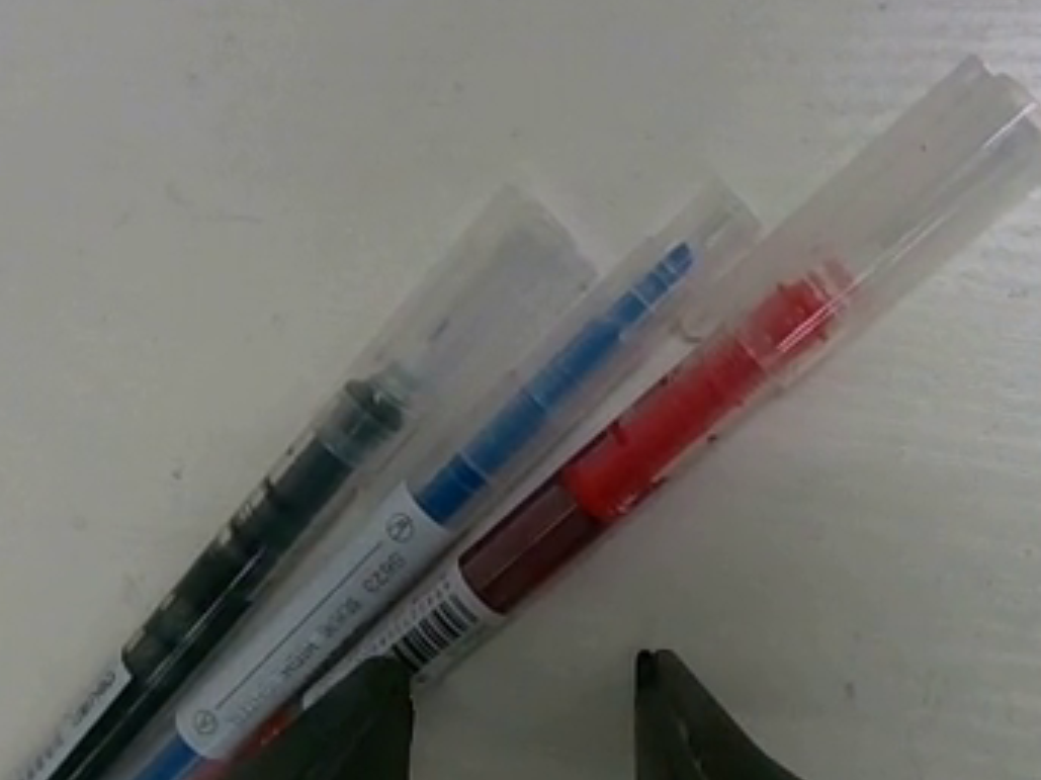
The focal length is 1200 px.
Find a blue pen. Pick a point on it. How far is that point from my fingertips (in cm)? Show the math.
Where the fingertips would meet: pixel (522, 680), depth ≈ 14.9 cm
Blue pen: pixel (614, 326), depth ≈ 14.2 cm
Forward = object depth - fingertip depth = 14.2 - 14.9 = -0.7 cm
Right of the fingertips ≈ 1.1 cm
Down from the fingertips ≈ -4.3 cm
Distance = √(forward² + right² + down²) = √((-0.7)² + 1.1² + (-4.3)²) = 4.5 cm
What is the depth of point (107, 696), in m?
0.17
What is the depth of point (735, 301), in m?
0.14
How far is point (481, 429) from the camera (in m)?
0.15
